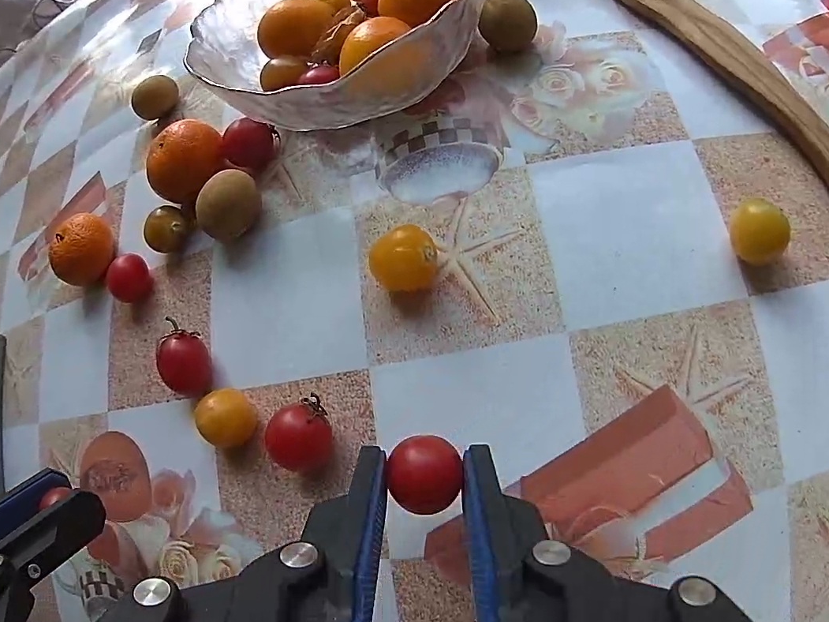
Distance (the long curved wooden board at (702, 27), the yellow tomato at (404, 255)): 163 millimetres
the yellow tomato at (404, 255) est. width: 22 millimetres
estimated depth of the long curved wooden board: 147 millimetres
